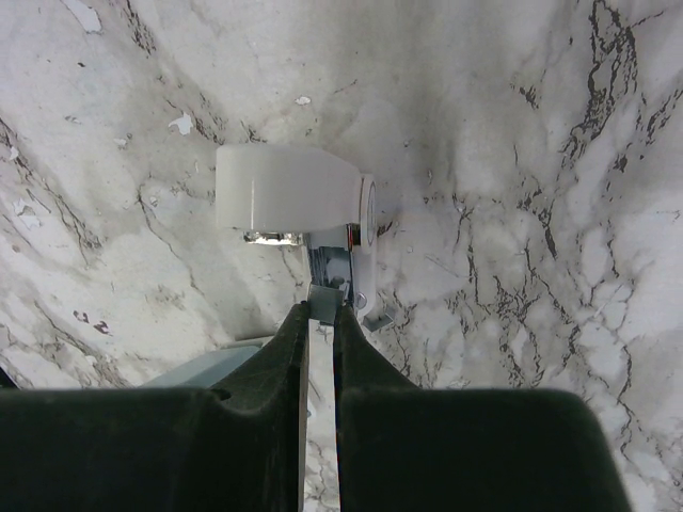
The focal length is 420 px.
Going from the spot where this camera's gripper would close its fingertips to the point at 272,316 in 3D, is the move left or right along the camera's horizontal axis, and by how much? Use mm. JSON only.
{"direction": "left", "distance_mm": 27}

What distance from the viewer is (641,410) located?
0.186 metres

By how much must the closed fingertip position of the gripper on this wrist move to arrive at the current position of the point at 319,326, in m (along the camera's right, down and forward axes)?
(-0.006, 0.011, 0.042)

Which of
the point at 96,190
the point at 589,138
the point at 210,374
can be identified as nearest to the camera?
the point at 589,138

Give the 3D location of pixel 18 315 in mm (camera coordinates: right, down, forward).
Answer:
(-178, 31, 225)

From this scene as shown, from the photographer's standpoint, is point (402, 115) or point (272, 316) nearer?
point (402, 115)

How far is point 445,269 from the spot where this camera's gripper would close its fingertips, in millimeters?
48

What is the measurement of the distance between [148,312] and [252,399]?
0.157 metres

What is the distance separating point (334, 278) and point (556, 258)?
80 mm

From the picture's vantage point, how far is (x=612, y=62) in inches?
4.39

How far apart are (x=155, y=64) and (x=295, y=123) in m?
0.048

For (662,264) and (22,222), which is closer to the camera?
(662,264)

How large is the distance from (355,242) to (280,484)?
82 mm

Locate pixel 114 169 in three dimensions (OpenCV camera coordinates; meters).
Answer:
(-0.088, -0.034, 0.159)

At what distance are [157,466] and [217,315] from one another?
169mm

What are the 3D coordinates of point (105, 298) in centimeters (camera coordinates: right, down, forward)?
(-11.8, 1.9, 20.4)

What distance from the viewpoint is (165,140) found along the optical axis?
148 mm

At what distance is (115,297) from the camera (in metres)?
0.202

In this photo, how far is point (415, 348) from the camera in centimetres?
18.8

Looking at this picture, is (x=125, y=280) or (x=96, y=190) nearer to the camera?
(x=96, y=190)

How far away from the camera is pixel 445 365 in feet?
0.627

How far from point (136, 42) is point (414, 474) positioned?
0.148 meters

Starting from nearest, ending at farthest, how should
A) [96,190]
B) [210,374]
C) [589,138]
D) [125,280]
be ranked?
1. [589,138]
2. [210,374]
3. [96,190]
4. [125,280]

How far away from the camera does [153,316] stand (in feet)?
0.676

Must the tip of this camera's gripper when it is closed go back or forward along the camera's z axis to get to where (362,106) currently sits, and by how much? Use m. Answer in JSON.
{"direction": "back", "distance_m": 0.019}

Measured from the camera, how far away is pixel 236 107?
5.38 inches

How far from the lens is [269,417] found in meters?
0.063
